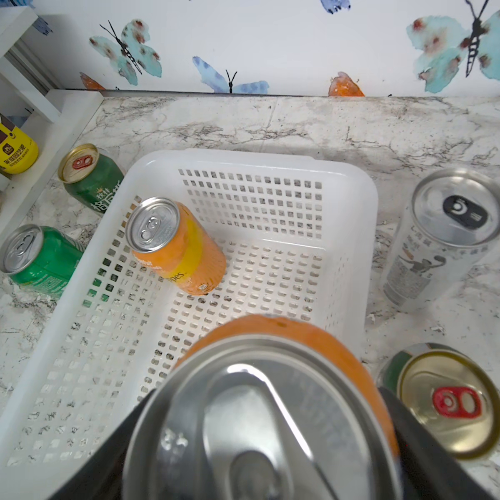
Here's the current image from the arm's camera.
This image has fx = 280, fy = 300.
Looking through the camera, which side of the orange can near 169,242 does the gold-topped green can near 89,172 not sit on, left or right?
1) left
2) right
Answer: 2
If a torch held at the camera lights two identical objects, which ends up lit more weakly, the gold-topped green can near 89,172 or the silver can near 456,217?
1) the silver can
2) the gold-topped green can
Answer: 2
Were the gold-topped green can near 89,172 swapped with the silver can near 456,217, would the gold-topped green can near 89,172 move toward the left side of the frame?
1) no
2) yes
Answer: 1
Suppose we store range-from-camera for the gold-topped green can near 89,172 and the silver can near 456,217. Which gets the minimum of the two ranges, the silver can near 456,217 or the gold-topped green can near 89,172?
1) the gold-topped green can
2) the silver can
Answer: 2
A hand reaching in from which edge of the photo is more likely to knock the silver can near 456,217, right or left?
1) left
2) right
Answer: 2
